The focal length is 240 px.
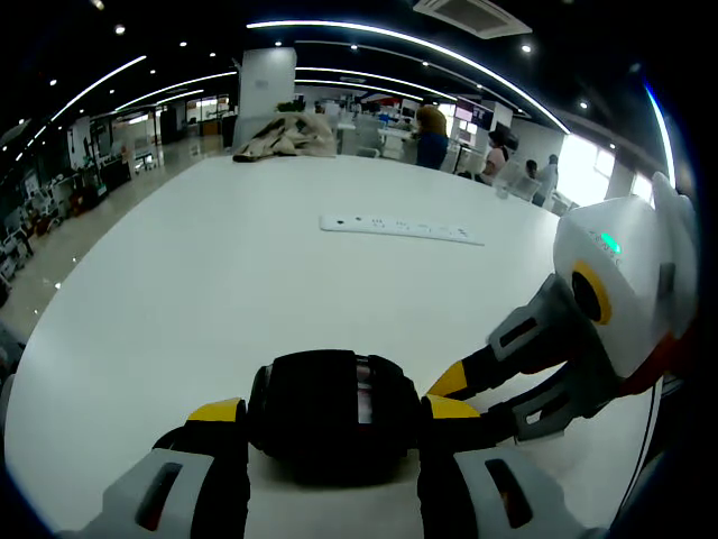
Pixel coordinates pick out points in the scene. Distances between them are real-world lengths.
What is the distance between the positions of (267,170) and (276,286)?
478 mm

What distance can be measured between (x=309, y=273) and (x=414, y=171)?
0.70 m

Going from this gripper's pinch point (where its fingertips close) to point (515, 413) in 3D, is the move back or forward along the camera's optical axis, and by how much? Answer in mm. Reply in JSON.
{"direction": "back", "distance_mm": 20}

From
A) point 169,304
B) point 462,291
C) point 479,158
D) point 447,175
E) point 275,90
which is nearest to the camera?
point 169,304

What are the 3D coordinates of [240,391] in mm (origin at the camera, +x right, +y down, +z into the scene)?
(-77, 79, 154)

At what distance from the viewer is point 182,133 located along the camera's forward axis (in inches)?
157.91

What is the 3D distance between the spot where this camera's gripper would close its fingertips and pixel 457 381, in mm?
76

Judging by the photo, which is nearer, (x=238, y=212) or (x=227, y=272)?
(x=227, y=272)

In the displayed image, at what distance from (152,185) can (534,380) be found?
414.0cm

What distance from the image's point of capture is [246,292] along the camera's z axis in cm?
22.9

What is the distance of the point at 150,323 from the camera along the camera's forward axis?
17.9cm

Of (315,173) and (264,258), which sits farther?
(315,173)

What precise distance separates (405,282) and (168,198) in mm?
528

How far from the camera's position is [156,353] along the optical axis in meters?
0.16

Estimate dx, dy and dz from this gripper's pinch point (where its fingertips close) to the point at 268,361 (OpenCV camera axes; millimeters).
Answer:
(-64, 2, 61)

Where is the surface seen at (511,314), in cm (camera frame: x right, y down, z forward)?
(11.2, 2.0, 13.0)

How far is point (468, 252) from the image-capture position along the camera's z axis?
0.35 metres

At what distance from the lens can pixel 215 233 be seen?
0.31m

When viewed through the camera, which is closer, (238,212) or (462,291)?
(462,291)

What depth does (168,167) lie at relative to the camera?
3.10 meters

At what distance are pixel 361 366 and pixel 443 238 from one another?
343mm

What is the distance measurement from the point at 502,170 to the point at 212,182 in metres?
3.04

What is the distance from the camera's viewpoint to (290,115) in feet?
2.84

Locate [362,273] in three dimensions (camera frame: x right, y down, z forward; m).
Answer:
(0.022, -0.014, 0.274)

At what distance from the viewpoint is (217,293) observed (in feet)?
0.73

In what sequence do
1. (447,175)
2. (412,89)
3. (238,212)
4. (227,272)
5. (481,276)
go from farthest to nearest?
1. (412,89)
2. (447,175)
3. (238,212)
4. (481,276)
5. (227,272)

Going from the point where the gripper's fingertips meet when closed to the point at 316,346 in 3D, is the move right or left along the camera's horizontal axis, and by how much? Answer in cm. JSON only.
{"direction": "left", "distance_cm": 2.6}
